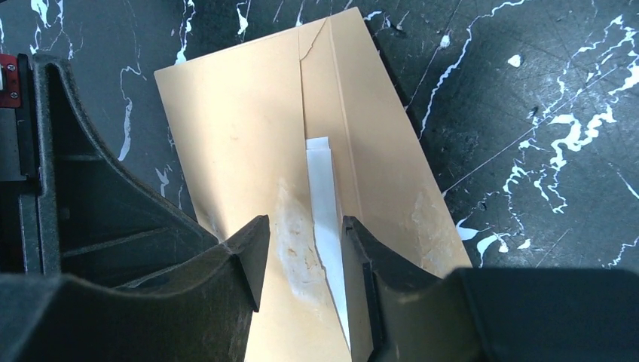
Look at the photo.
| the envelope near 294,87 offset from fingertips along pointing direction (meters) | 0.055 |
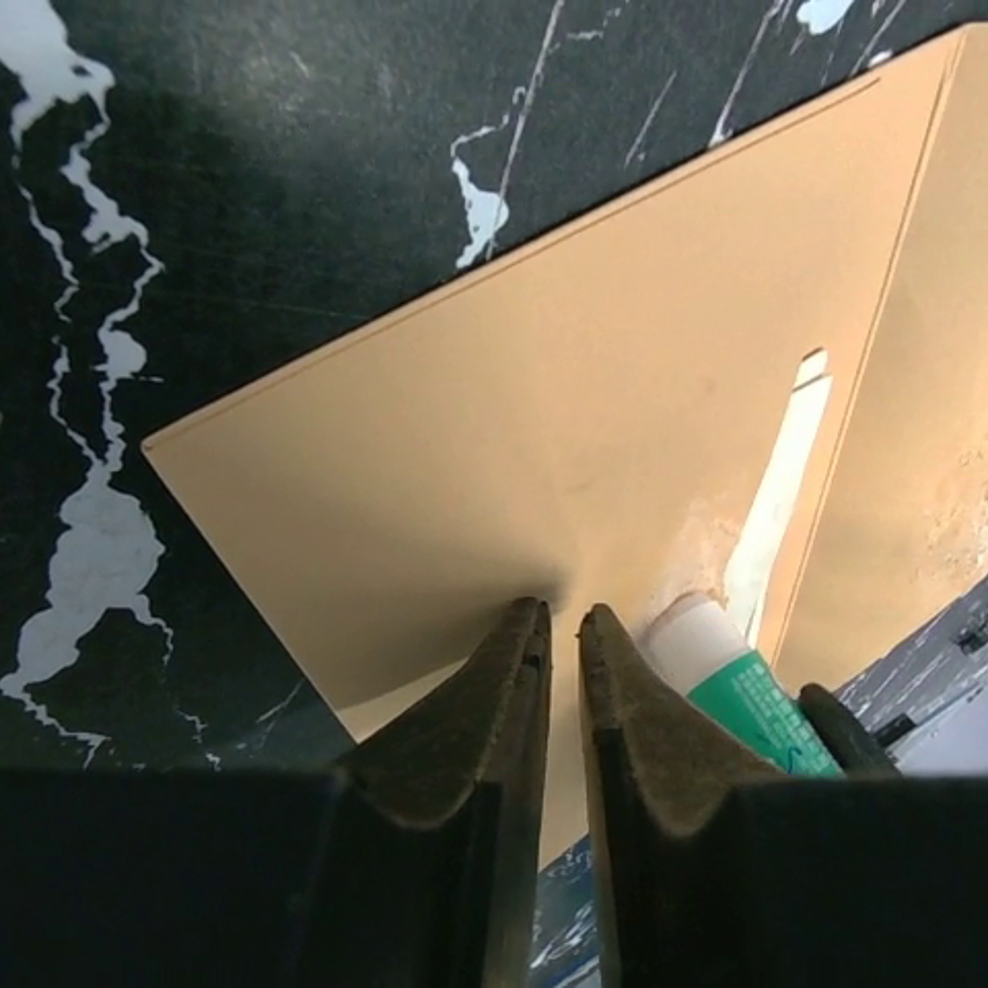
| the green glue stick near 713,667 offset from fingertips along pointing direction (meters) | 0.006 |
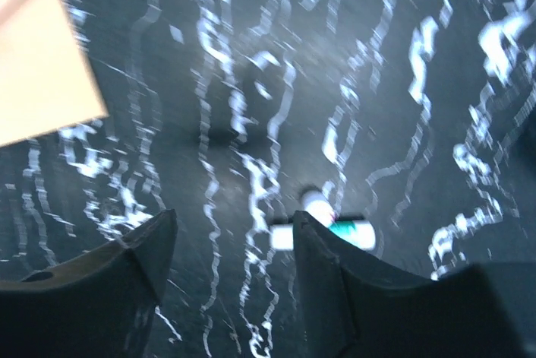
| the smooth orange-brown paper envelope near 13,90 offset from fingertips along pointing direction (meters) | 0.117 |
